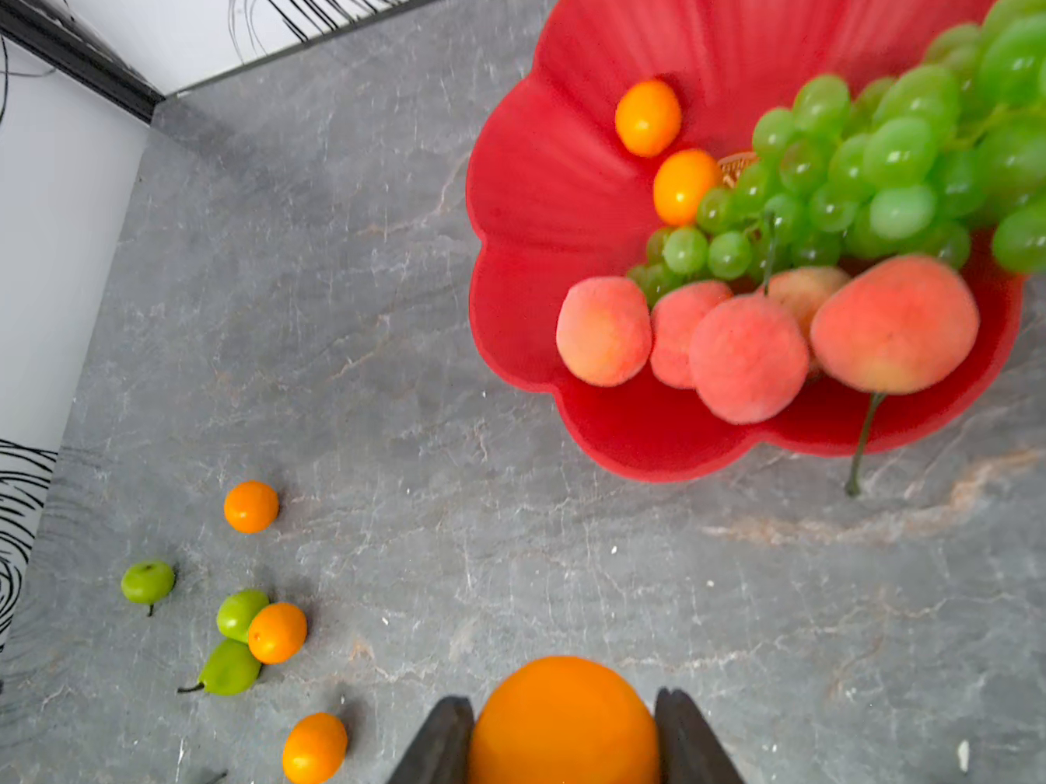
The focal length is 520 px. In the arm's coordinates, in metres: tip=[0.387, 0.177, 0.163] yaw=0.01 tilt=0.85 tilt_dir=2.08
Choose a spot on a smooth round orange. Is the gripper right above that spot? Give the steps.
Smooth round orange: pixel (562, 772)
Spot straight below the gripper: (554, 720)
Error right in the image ≈ 0.010 m
Error up in the image ≈ -0.002 m
Image right, in the arm's axes = (cos(yaw), sin(yaw)) = (cos(0.01), sin(0.01)) = (1.000, 0.010)
Image up, in the arm's axes = (-sin(yaw), cos(yaw)) = (-0.010, 1.000)
Move = error right × image right + error up × image up = 0.010 × (1.000, 0.010) + (-0.002) × (-0.010, 1.000) = (0.010, -0.002) m
New position = tip + move = (0.387, 0.177) + (0.010, -0.002) = (0.397, 0.175) m
Length of the move = √(0.010² + (-0.002)²) = 0.010 m
Lined up (within 0.02 m)? 0.010 < 0.02, so yes
